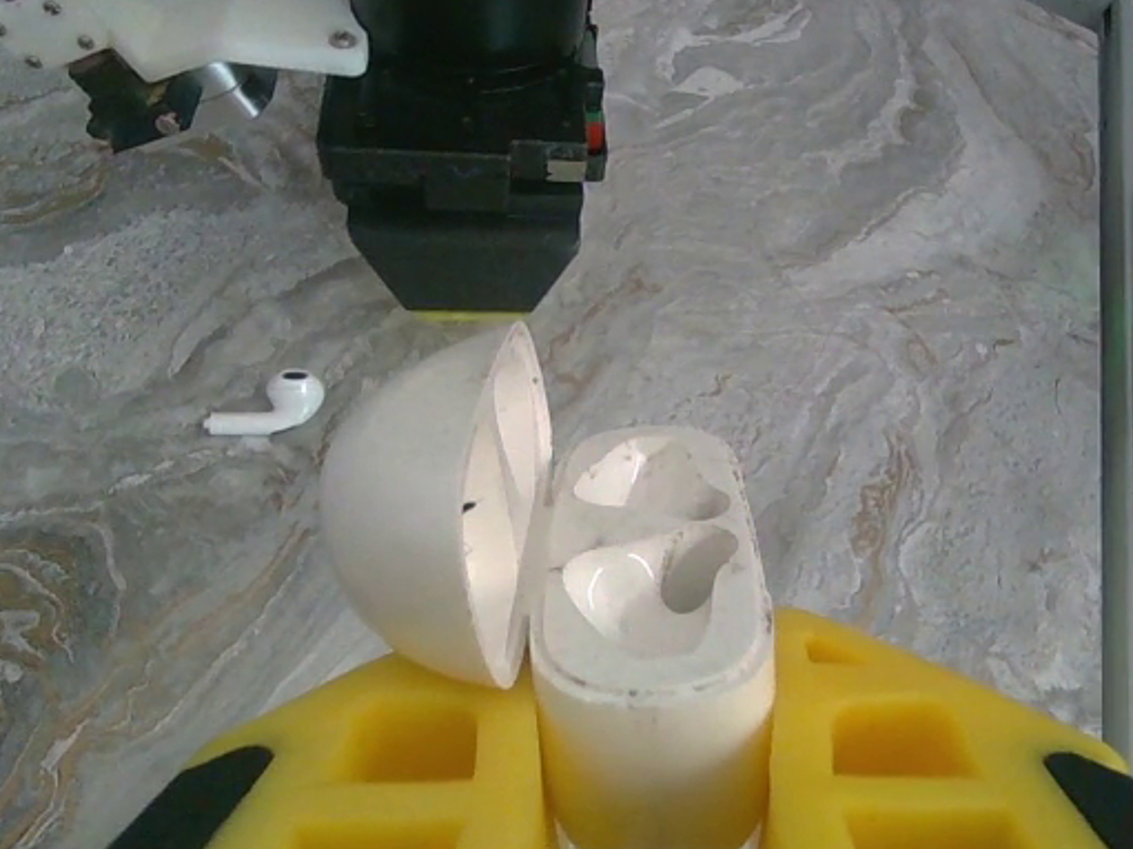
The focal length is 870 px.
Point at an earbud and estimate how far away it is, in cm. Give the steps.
Pixel: (293, 391)
Opposite edges: (228, 436), (319, 381)
Span in pixels = sqrt((319 - 228)^2 + (436 - 381)^2) = 106 px
True span: about 2.9 cm
Distance from the camera = focal length * true span / span in pixels = 870 * 2.9 / 106 = 23.8 cm
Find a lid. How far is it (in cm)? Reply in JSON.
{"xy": [437, 466], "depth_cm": 6.6}
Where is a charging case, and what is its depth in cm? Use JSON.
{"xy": [615, 568], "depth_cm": 7.6}
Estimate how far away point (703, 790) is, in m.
0.067
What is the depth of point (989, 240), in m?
0.392
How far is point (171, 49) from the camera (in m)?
0.195
